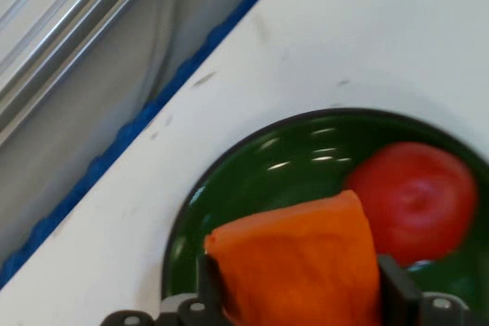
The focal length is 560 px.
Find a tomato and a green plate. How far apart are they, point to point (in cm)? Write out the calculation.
Tomato: at (415, 198), depth ≈ 30.5 cm
Green plate: at (219, 205), depth ≈ 38.0 cm
Difference in the image plane ≈ 10.2 cm
Depth difference = 38.0 − 30.5 = 7.5 cm
Total distance = √(difference in the image plane² + depth difference²) = √(10.2² + 7.5²) = 12.7 cm
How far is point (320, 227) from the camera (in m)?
0.163
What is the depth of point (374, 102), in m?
0.383
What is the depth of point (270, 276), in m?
0.162
